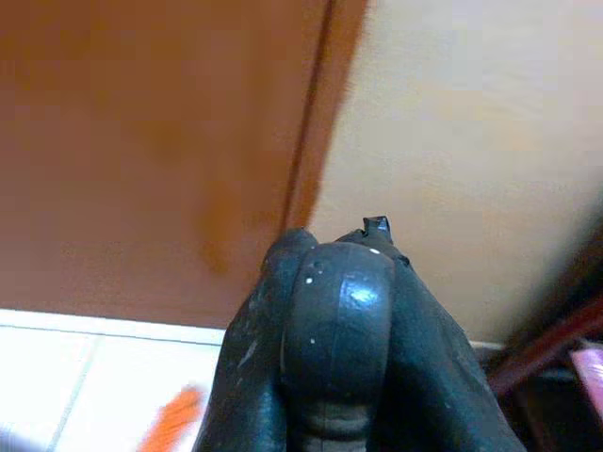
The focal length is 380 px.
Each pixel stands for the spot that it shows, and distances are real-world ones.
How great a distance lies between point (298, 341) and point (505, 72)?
47.2 centimetres

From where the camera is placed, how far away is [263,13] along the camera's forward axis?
40.0 cm

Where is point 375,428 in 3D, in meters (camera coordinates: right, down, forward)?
(0.012, 0.035, 0.064)

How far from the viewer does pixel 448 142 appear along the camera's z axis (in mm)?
490

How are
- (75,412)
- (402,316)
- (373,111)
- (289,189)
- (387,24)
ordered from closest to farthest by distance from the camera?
(402,316) → (387,24) → (373,111) → (289,189) → (75,412)

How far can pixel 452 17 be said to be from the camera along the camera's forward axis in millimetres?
388

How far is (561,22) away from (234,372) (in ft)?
1.596

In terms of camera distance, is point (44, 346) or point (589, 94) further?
point (44, 346)

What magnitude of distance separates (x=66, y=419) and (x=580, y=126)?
0.967 m

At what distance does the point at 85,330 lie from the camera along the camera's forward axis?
0.827 m

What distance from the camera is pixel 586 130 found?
47.4 centimetres

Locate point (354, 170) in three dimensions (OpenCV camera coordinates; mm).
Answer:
(73, -69, 525)

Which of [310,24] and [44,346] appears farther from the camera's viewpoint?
[44,346]

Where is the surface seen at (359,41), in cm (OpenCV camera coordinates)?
(6.1, -19.0, 40.2)

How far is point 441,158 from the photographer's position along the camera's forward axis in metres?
0.506

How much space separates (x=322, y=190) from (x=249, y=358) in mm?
495

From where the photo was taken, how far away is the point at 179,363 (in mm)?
811

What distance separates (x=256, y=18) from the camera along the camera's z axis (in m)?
0.403

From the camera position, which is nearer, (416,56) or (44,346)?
(416,56)

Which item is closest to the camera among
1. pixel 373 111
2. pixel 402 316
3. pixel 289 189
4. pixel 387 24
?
pixel 402 316

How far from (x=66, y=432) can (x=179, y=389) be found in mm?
207

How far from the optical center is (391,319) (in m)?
0.061

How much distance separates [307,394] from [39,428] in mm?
885
